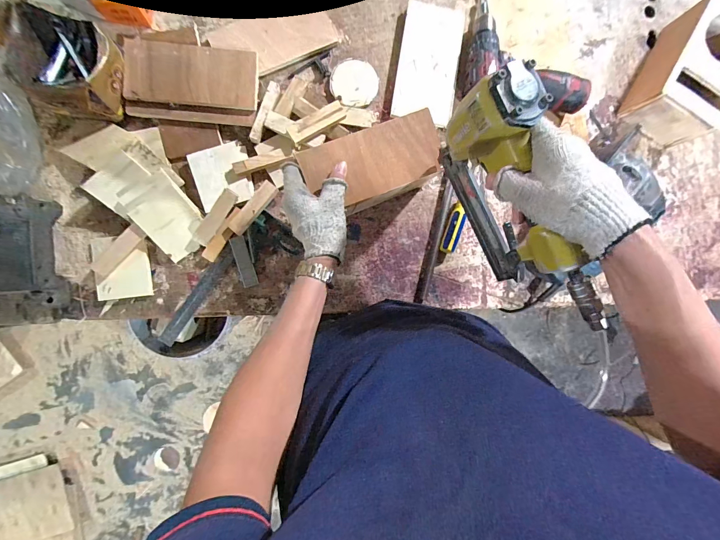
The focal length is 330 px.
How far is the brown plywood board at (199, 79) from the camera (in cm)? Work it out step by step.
Edge pixels: (124, 68), (258, 84)
True span ≈ 21.3 cm
Span in pixels = √((258 - 124)² + (84 - 68)²) = 135 px
Depth = focal length × true span / span in pixels = 330 × 21.3 / 135 = 52.1 cm
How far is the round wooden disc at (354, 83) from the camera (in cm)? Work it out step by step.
Edge pixels: (329, 83), (379, 83)
True span ≈ 8.6 cm
Span in pixels = 379 - 329 = 50 px
Depth = focal length × true span / span in pixels = 330 × 8.6 / 50 = 56.8 cm
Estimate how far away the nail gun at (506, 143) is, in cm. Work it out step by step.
Edge pixels: (571, 74), (591, 329)
True span ≈ 29.1 cm
Span in pixels = √((591 - 571)² + (329 - 74)²) = 256 px
Depth = focal length × true span / span in pixels = 330 × 29.1 / 256 = 37.5 cm
